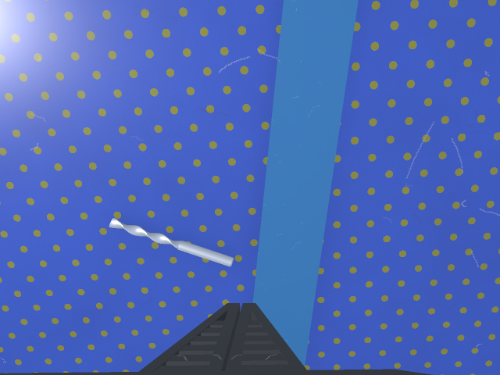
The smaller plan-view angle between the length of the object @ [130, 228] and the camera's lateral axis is 19 degrees.
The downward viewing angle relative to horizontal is 74 degrees.
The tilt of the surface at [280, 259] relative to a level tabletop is 0 degrees.
